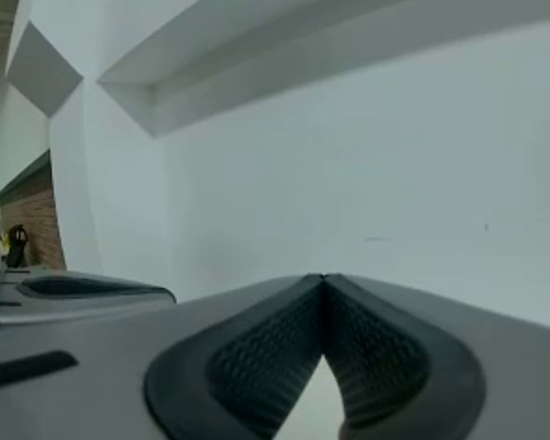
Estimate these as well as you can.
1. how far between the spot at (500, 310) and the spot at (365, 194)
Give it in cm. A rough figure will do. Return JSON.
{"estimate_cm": 29}
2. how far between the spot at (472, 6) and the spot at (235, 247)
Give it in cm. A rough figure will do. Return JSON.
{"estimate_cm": 64}
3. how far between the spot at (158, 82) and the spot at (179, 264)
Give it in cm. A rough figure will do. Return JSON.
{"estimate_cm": 50}
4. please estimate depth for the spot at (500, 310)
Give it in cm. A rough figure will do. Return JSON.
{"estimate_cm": 37}
